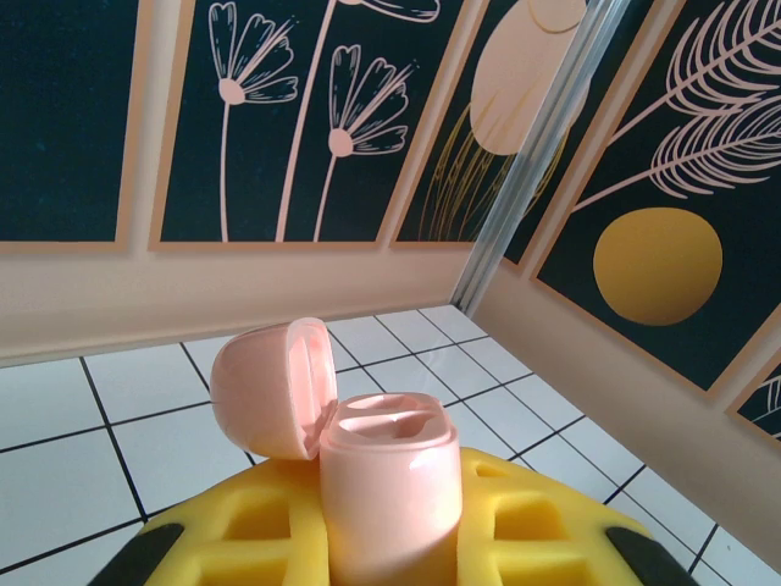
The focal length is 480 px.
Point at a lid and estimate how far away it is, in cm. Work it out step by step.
Pixel: (272, 387)
Opposite edges: (265, 328), (283, 458)
Apparent span = sqrt((283 - 265)^2 + (458 - 328)^2) = 131 px
Real span: about 2.0 cm
Depth = focal length * real span / apparent span = 480 * 2.0 / 131 = 7.3 cm
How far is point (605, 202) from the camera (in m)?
0.757
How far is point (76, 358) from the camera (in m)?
0.478
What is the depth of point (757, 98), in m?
0.610
